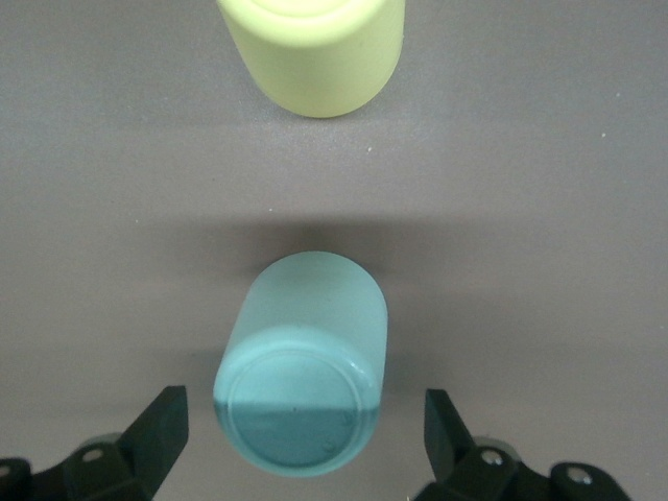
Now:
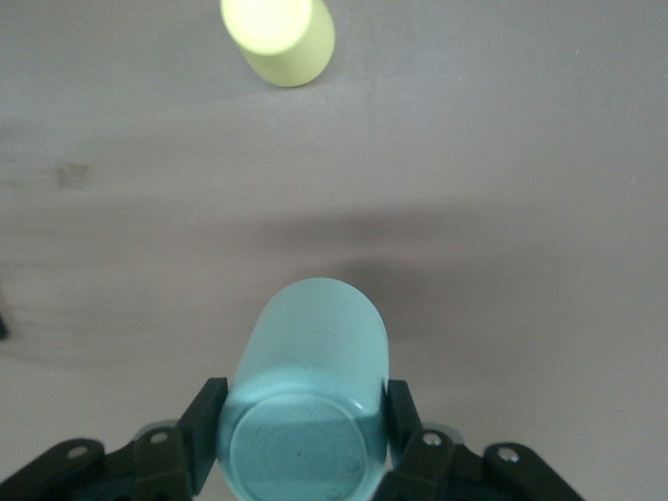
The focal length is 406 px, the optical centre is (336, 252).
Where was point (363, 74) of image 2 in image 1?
[444, 110]
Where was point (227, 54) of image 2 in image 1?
[214, 51]
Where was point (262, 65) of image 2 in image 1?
[276, 70]
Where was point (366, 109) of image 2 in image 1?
[442, 167]
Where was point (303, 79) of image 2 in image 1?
[342, 107]
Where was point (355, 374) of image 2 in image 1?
moved
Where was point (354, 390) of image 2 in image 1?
moved
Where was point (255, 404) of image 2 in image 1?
moved
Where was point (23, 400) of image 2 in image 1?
out of view
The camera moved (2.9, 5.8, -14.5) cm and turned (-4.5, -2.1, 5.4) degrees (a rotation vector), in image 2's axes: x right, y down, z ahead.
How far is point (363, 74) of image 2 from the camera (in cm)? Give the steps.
Same point in image 1: (444, 110)
Lens distortion: small
With the camera's turn undone = (444, 110) rotated by (4.5, 2.1, -5.4) degrees = (448, 61)
Shift in x = 448 - 363 = 85 px
Pixels from centre = 448 - 336 = 112 px
Depth = (focal length * move right - pixels from centre * move ahead) / shift = (406 * 2.9 - 112 * (-14.5)) / 85 = (1177.4 - (-1624)) / 85 = 2801.4 / 85 = 33.0 cm
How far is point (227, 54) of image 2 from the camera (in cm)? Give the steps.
Same point in image 1: (214, 51)
Lens distortion: small
With the camera's turn undone = (214, 51) rotated by (4.5, 2.1, -5.4) degrees = (205, 25)
Shift in y = 25 - 54 = -29 px
Pixels from centre = 25 - 252 = -227 px
Depth = (focal length * move down - pixels from centre * move ahead) / shift = (406 * 5.8 - (-227) * (-14.5)) / (-29) = (2354.8 - 3291.5) / (-29) = -936.7 / (-29) = 32.3 cm
